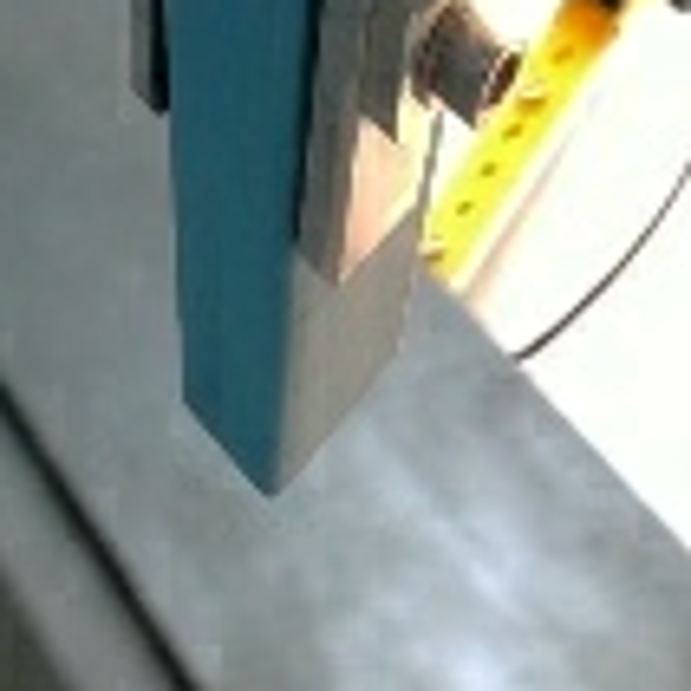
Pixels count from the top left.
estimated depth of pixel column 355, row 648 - 38.9 cm
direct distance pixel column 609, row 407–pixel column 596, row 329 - 3.9 cm
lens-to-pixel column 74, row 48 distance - 53.7 cm
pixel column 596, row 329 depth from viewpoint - 57.1 cm
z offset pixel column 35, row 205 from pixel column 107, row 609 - 9.5 cm
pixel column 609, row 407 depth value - 54.7 cm
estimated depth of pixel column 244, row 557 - 39.8 cm
